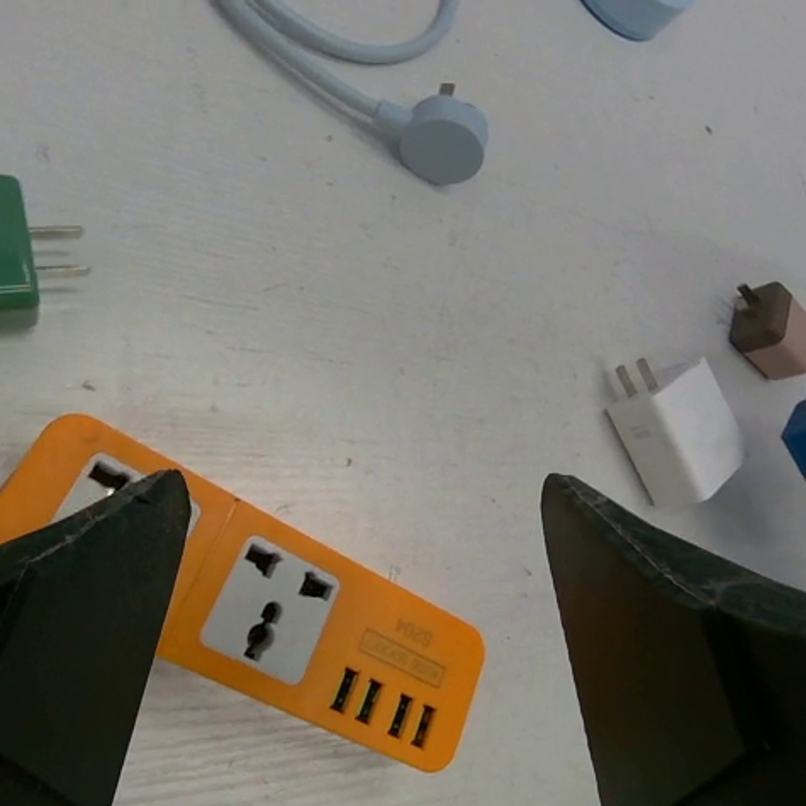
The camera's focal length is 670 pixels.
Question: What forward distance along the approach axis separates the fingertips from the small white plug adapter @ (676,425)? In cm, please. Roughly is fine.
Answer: Approx. 11 cm.

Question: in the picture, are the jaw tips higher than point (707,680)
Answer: Yes.

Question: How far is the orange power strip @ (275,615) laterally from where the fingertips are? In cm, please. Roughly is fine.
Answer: I'd say 3 cm to the left.

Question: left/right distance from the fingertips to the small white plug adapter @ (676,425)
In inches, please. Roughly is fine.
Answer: For the small white plug adapter @ (676,425): 5 in to the right.

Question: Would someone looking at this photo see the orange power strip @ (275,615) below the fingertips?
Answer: Yes.

